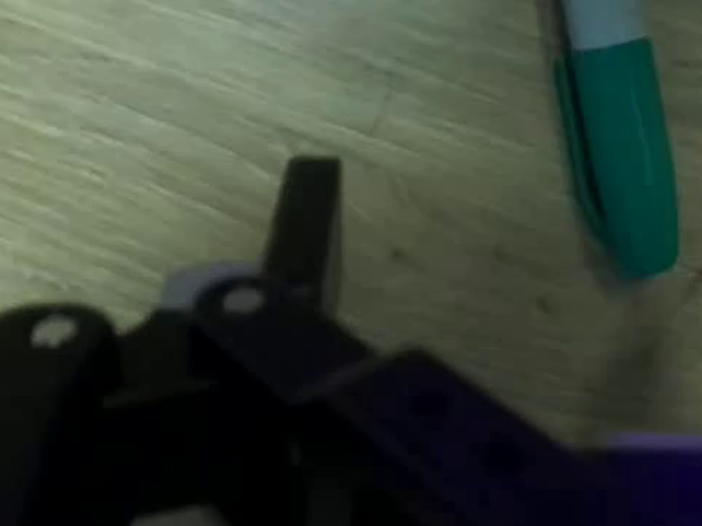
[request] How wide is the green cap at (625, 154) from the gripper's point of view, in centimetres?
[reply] ~2.2 cm
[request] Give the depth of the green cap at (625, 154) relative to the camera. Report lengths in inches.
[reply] ~9.2 in
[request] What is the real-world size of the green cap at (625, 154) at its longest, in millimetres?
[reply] ~53 mm
